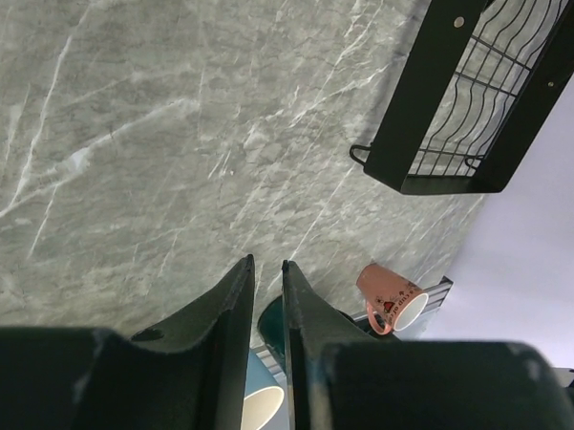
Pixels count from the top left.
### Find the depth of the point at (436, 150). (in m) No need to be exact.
Approximately 0.47 metres.

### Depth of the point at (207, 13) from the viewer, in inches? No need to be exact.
Its depth is about 10 inches.

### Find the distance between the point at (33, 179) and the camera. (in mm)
236 millimetres from the camera.

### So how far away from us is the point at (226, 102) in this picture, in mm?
Somewhere near 291 millimetres.

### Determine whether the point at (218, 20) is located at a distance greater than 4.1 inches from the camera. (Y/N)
Y

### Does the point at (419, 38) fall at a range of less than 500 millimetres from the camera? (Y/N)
Y

